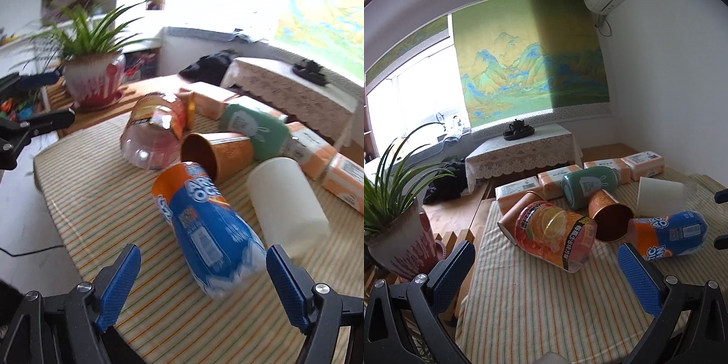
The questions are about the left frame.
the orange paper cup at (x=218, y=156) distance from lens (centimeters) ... 22
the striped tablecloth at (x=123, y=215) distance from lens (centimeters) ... 23
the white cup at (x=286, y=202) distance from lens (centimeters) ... 19
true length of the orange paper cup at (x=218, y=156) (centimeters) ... 10
